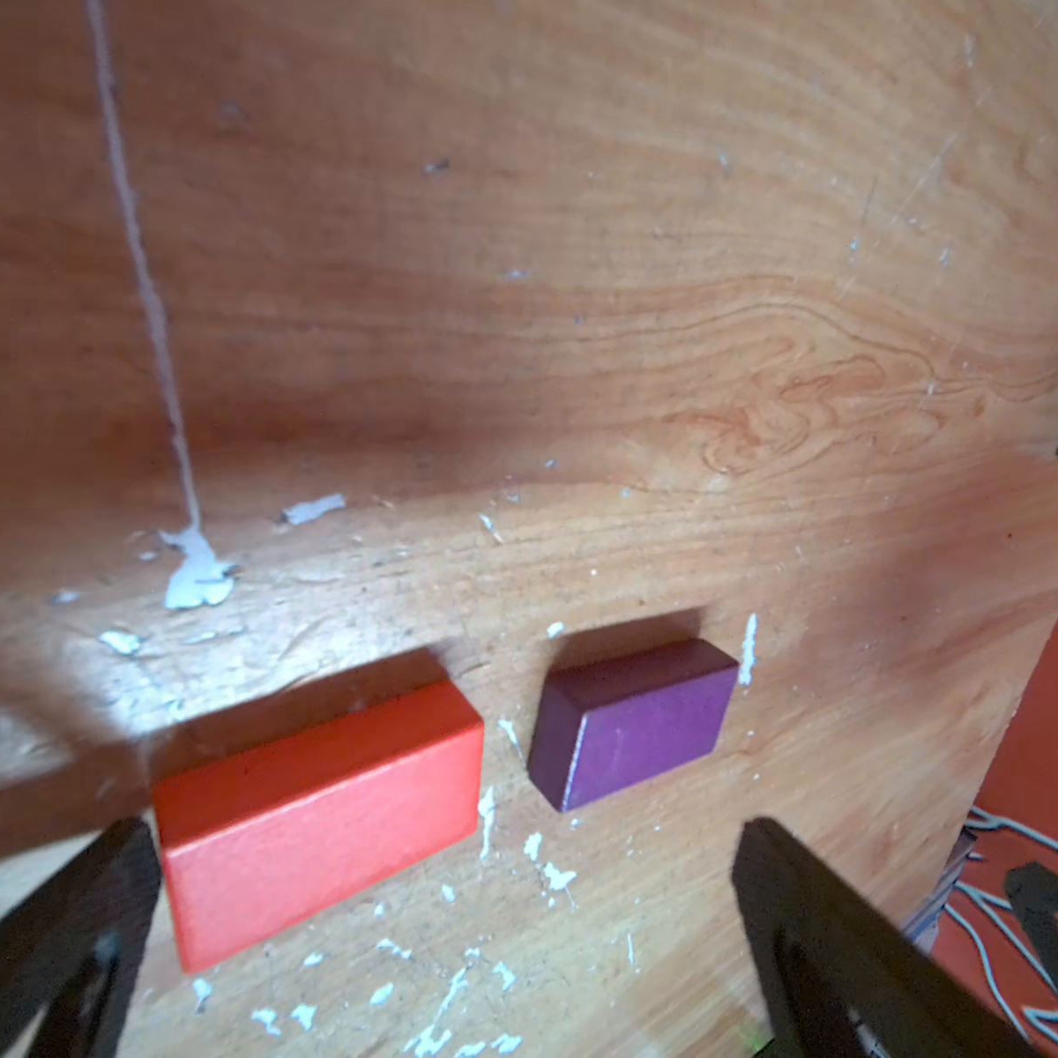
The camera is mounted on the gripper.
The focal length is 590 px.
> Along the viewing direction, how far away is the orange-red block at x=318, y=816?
The scene depth at the orange-red block at x=318, y=816 is 10.2 centimetres.
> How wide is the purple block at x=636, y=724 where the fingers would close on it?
Width-wise, the purple block at x=636, y=724 comes in at 3.4 centimetres.
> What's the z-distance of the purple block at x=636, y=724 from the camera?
The camera sees the purple block at x=636, y=724 at a depth of 14.6 centimetres.
